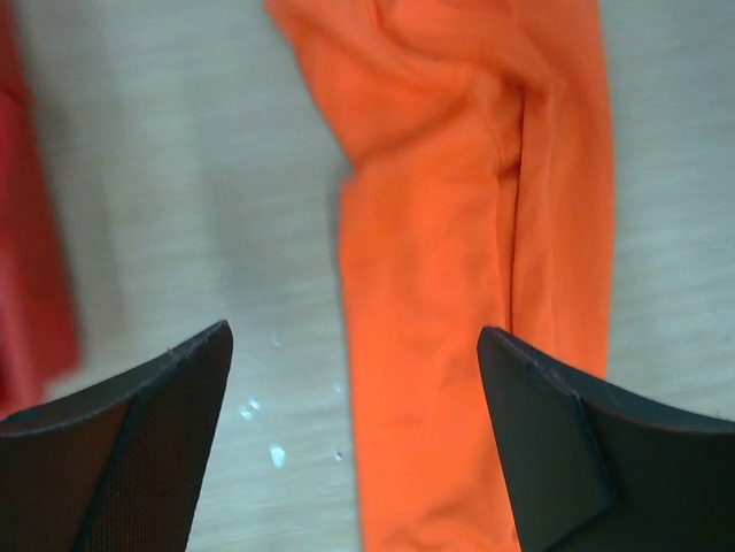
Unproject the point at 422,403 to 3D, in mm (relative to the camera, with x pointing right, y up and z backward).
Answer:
(41, -96, -348)

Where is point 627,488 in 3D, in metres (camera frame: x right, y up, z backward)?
(0.040, -0.032, -0.068)

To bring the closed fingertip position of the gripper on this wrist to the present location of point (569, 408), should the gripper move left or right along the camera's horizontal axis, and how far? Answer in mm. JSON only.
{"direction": "right", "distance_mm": 42}

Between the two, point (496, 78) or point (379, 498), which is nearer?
point (496, 78)

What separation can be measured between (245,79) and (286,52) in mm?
37

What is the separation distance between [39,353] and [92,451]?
0.846ft

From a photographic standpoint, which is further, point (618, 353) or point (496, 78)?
point (618, 353)

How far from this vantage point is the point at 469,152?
0.330m

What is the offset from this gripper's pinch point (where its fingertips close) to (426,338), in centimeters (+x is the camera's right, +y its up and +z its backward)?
(4.8, -2.8, -19.5)

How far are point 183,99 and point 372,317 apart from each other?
0.714ft

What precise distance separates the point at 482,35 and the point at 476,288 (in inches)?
7.24

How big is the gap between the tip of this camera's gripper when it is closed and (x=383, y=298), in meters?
0.193

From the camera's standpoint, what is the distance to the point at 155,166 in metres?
0.339

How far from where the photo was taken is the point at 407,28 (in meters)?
0.322

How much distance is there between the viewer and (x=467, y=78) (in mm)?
330

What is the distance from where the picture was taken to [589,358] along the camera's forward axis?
1.126 feet

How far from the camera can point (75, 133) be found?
337 millimetres

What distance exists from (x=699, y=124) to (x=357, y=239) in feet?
0.916

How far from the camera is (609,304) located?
35.0 centimetres

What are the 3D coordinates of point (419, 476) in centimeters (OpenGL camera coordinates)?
(4.0, -15.4, -35.1)

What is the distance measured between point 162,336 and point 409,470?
218mm

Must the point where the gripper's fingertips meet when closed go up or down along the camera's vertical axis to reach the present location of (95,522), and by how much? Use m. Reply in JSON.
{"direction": "down", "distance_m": 0.022}

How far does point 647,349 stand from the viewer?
354mm

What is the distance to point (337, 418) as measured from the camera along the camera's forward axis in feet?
1.157
